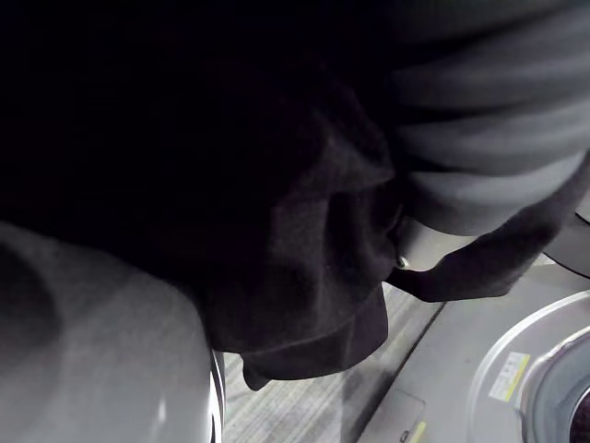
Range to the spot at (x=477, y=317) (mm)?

604

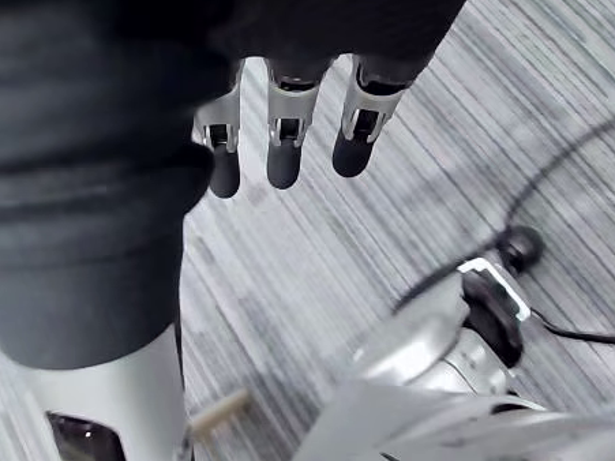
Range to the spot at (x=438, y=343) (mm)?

262

